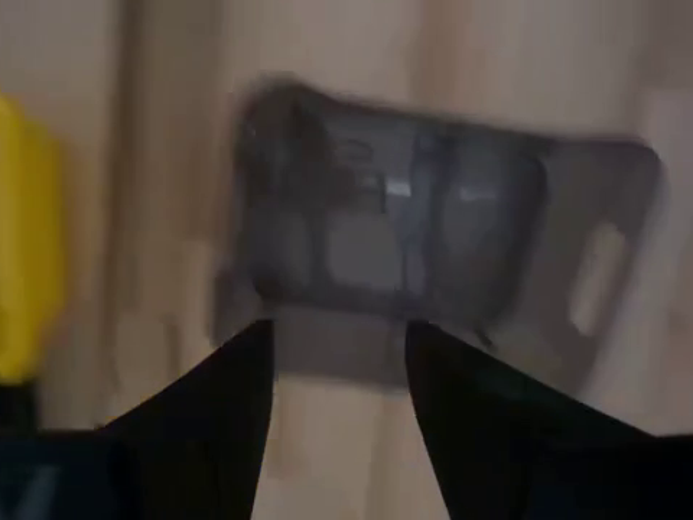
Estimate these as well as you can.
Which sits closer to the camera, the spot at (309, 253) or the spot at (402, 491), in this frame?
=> spot at (309, 253)
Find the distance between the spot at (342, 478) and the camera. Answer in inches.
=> 13.0
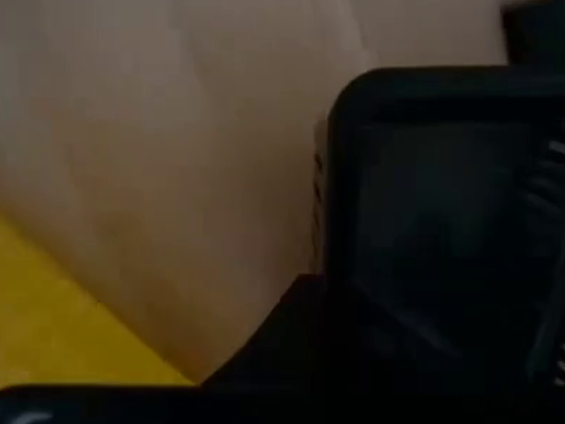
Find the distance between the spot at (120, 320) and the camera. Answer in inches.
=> 6.1
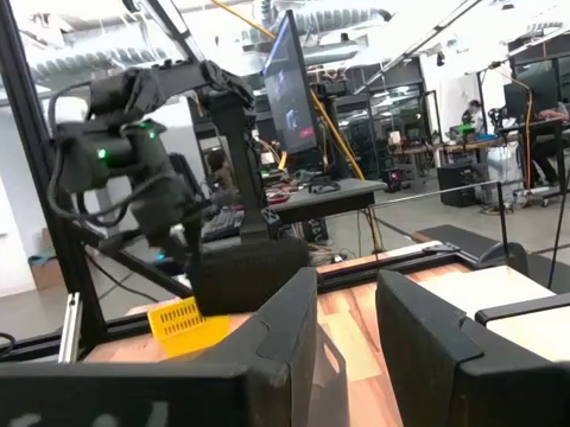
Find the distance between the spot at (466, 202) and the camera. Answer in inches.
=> 166.0
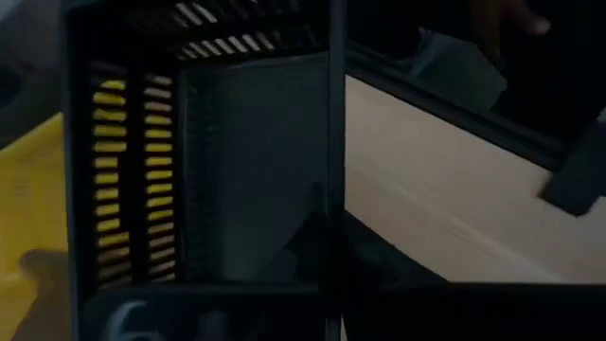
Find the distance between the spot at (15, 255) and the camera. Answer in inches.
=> 12.0
